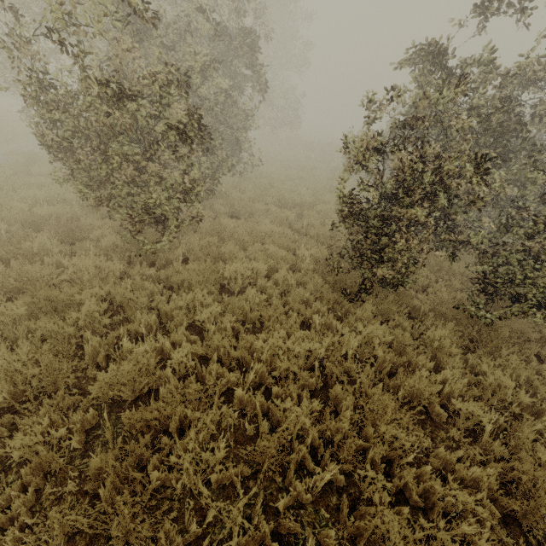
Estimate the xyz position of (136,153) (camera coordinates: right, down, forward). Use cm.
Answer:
(-227, -199, 453)

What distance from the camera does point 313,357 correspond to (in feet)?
13.6

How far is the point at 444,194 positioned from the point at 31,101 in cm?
696

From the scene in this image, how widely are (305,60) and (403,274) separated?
1100 inches

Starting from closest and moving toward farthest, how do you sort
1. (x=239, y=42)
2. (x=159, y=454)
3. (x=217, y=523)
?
(x=217, y=523) < (x=159, y=454) < (x=239, y=42)

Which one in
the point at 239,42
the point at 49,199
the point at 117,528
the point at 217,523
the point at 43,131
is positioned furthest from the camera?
the point at 239,42

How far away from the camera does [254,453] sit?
2.96 metres

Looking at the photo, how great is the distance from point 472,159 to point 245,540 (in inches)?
190

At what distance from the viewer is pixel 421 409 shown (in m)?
3.86

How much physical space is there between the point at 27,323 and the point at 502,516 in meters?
6.47

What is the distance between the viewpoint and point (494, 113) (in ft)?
15.7

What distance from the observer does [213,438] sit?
330 centimetres

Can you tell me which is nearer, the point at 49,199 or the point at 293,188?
the point at 49,199

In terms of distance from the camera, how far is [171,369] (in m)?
3.86

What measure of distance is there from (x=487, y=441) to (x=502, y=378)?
3.09 ft

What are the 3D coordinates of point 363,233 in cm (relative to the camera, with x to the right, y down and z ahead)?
(157, -69, 471)

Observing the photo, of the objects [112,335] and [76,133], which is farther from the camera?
[76,133]

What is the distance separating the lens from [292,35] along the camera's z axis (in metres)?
22.9

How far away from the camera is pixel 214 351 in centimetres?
419

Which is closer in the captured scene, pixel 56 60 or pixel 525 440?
pixel 525 440

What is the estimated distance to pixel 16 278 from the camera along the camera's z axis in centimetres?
470

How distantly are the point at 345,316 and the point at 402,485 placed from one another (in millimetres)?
2986
